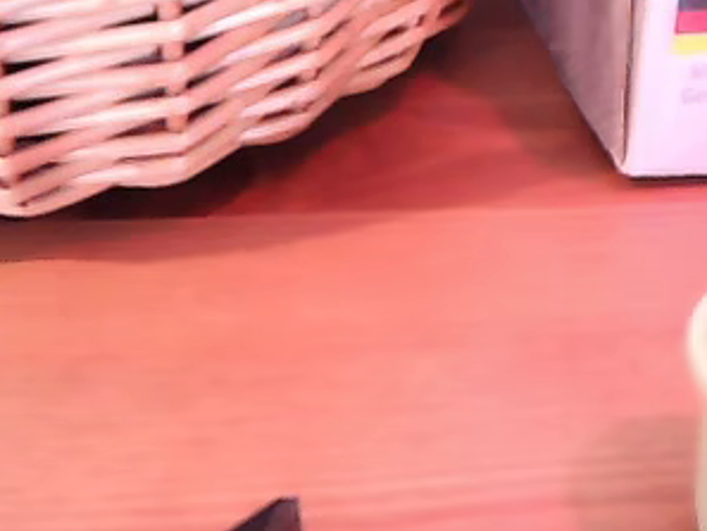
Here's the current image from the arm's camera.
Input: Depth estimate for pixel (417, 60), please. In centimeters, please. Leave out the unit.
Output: 29.7
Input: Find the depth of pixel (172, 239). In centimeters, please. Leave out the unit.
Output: 23.5
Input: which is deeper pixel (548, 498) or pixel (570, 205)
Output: pixel (570, 205)
